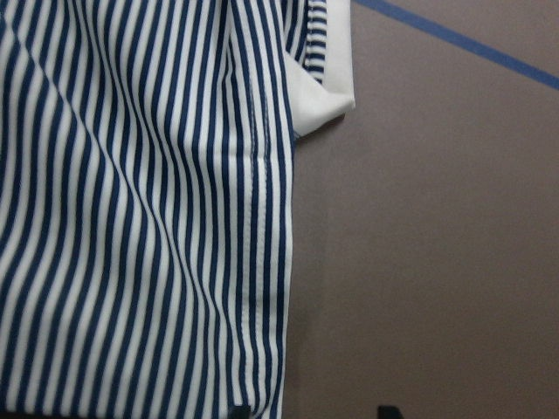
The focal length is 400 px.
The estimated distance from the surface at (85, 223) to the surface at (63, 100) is 5.3 cm.
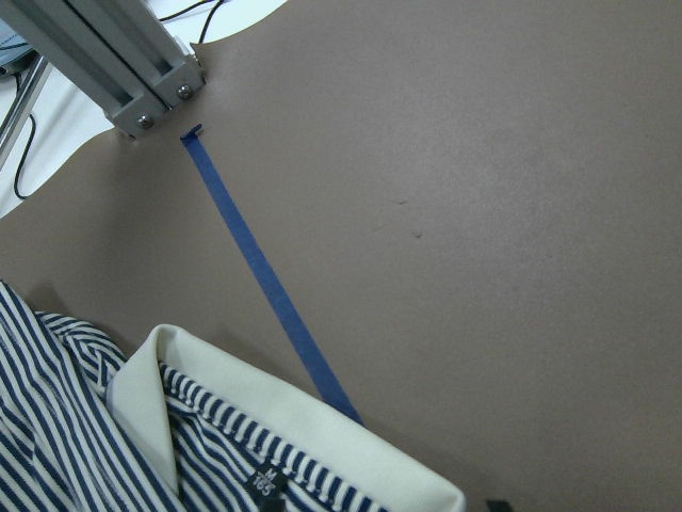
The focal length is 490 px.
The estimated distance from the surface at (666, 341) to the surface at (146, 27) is 30.6 cm.
